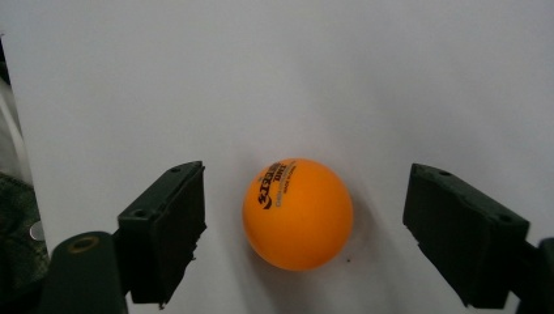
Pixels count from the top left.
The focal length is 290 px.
Question: What width must the gripper clear to close on the ball at 297,212? Use millimetres. Return JSON.
Answer: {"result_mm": 39}

Question: If you measured from the camera, would the ball at 297,212 or the counter at 327,79 be closer? Return JSON.
Answer: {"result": "ball"}

